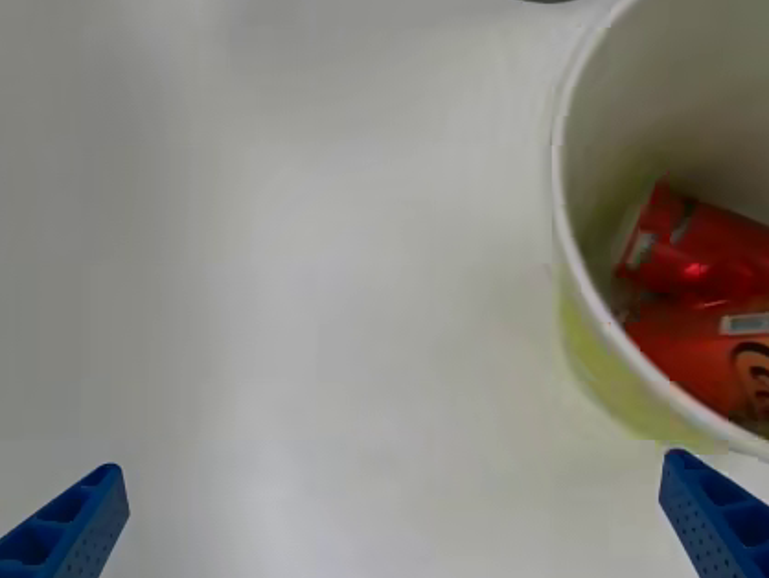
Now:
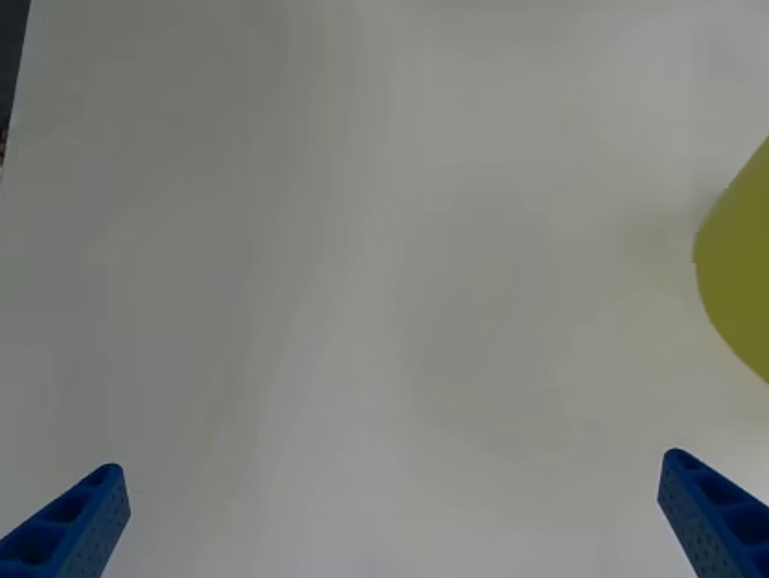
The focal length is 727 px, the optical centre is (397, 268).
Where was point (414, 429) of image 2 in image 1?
[312, 539]
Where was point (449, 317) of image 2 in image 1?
[333, 427]
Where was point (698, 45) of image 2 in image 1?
[550, 87]
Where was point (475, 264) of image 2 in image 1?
[351, 370]
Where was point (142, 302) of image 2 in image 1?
[71, 466]
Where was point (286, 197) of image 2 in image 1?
[176, 342]
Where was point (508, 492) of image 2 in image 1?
out of view
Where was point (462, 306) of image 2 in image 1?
[343, 414]
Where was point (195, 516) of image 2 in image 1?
out of view
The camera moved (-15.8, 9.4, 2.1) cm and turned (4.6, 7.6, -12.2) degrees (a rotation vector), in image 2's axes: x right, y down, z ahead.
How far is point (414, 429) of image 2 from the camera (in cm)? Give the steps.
In image 1: (312, 539)
Lens distortion: small
Corrected for the turn = (312, 539) rotated by (-4.6, -7.6, 12.2) degrees = (142, 580)
Shift in x = 142 - 414 = -272 px
Pixels from centre = 142 - 397 = -255 px
Depth = (focal length × move right - pixels from centre × move ahead) / shift = (727 × (-15.8) - (-255) × 2.1) / (-272) = (-11486.6 - (-535.5)) / (-272) = -10951.1 / (-272) = 40.3 cm
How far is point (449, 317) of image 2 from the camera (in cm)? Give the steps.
In image 1: (333, 427)
Lens distortion: small
Corrected for the turn = (333, 427) rotated by (-4.6, -7.6, 12.2) degrees = (192, 465)
Shift in x = 192 - 449 = -257 px
Pixels from centre = 192 - 397 = -205 px
Depth = (focal length × move right - pixels from centre × move ahead) / shift = (727 × (-15.8) - (-205) × 2.1) / (-257) = (-11486.6 - (-430.5)) / (-257) = -11056.1 / (-257) = 43.0 cm
